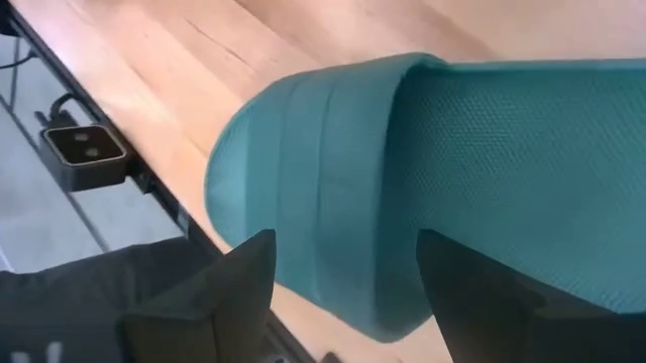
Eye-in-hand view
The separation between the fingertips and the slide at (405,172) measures 3 cm.
